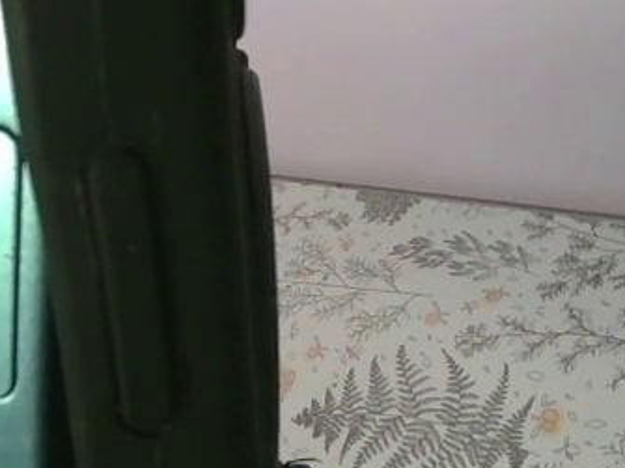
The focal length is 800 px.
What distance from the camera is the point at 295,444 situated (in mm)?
530

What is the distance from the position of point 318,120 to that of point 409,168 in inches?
3.07

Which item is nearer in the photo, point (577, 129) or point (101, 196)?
point (101, 196)

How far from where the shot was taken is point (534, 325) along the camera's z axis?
505mm

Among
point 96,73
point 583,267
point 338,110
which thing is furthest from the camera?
point 338,110

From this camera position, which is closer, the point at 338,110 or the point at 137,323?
the point at 137,323

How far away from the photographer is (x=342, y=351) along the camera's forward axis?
0.561 m

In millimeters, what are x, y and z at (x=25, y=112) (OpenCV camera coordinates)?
(-15, -6, 40)

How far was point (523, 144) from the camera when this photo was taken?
0.524 m

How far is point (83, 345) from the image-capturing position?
0.044m

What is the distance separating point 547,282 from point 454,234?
0.270 feet

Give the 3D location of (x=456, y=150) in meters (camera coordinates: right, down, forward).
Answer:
(0.096, -0.058, 0.564)

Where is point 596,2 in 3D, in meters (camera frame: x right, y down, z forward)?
(0.135, -0.112, 0.403)

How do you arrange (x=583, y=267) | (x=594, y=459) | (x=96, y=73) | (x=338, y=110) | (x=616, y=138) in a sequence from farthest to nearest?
(x=338, y=110) > (x=583, y=267) > (x=616, y=138) > (x=594, y=459) > (x=96, y=73)

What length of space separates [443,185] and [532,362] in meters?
0.166

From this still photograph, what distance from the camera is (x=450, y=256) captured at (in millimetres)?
570

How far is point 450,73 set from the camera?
1.639 feet

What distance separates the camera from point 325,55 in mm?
545

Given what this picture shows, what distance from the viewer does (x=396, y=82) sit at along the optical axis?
53.4cm

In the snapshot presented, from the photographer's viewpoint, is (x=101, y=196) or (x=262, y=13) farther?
(x=262, y=13)

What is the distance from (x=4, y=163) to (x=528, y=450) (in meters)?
0.452
